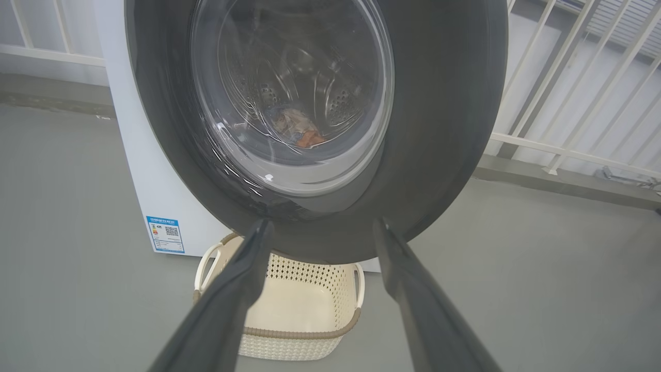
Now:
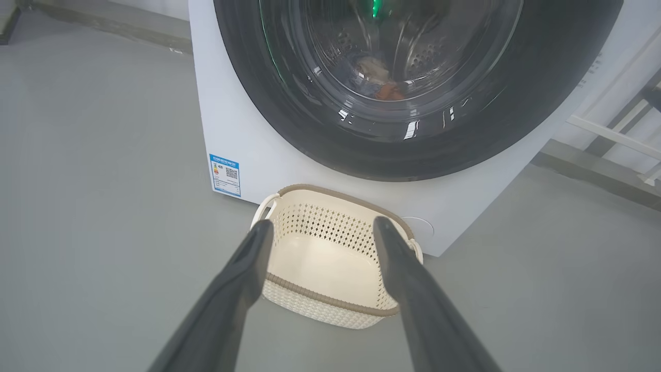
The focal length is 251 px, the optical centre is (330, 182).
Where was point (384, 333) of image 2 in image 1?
[345, 357]
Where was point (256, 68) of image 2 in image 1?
[180, 130]
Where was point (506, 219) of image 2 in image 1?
[441, 224]
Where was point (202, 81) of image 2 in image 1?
[128, 147]
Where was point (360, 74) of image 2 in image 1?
[281, 126]
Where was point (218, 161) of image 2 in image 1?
[156, 221]
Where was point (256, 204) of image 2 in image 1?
[199, 257]
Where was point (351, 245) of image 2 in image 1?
[302, 278]
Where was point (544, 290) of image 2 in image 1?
[482, 281]
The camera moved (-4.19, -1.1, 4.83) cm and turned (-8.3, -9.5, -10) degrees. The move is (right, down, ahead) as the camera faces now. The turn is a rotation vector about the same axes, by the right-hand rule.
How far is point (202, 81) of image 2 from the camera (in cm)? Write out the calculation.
Match in image 1: (128, 147)
Lens distortion: small
Without the rotation = (128, 147) rotated by (8.3, 9.5, 10) degrees = (194, 86)
Disparity in x = 194 - 202 = -8 px, too small to triangulate
Depth by eye: about 40.0 cm
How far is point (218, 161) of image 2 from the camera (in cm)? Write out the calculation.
Match in image 1: (156, 221)
Lens distortion: small
Without the rotation = (156, 221) rotated by (8.3, 9.5, 10) degrees = (211, 158)
Disparity in x = 211 - 218 = -7 px, too small to triangulate
Depth by eye: about 51.5 cm
